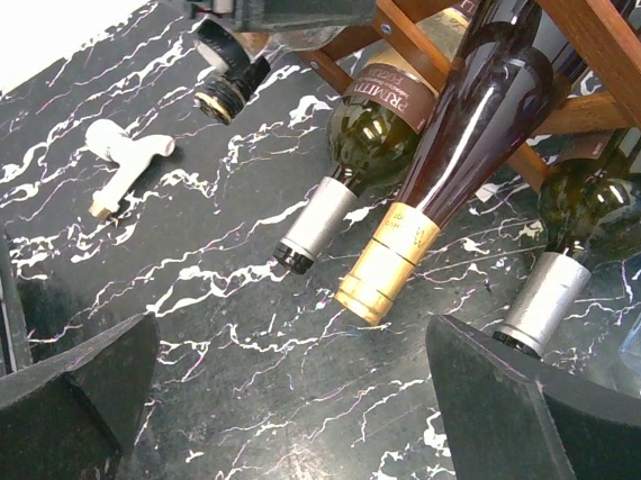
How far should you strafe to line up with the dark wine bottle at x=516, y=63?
Right by 11.7 centimeters
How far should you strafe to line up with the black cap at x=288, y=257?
Left by 0.3 centimeters
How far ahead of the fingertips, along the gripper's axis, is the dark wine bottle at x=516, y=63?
15.5 centimeters
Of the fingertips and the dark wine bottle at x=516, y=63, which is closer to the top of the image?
The dark wine bottle at x=516, y=63
